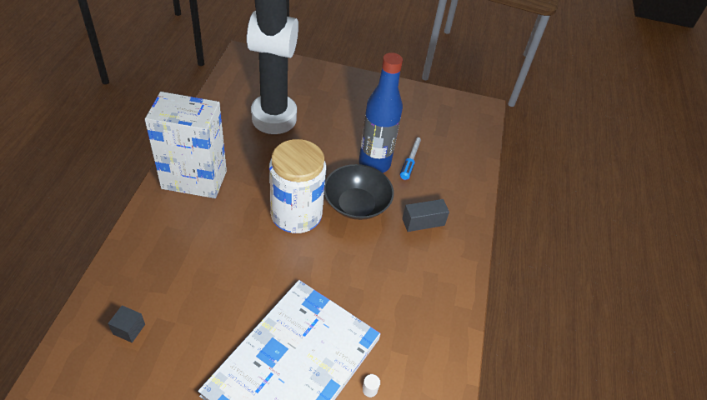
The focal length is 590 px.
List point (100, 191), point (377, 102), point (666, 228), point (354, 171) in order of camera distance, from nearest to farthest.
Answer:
point (377, 102)
point (354, 171)
point (100, 191)
point (666, 228)

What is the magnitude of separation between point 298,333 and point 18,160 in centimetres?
165.1

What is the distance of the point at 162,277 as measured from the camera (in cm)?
89.5

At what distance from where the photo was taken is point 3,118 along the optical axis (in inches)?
85.24

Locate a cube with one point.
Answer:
[127,323]

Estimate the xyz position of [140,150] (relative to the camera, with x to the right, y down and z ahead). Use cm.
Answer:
(-76.4, -17.8, 212.8)

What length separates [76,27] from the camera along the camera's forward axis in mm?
2549

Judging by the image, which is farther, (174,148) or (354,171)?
(354,171)

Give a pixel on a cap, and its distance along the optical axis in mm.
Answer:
(371,385), 790 mm

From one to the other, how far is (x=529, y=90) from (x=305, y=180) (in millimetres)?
1931

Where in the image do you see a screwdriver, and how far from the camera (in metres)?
(409, 162), 1.075 metres

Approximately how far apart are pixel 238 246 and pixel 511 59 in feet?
6.859

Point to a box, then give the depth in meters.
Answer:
(188, 143), 0.909 meters

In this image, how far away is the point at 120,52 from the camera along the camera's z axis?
97.23 inches

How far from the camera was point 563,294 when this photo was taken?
189.9 cm

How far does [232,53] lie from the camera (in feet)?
4.122

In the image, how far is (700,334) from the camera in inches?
72.89

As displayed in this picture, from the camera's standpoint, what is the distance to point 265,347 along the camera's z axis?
81.9cm

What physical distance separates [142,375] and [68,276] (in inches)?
44.62

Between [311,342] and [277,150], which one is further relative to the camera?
[277,150]

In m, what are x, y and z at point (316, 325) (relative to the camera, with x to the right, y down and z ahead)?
(-0.053, 0.179, 0.848)
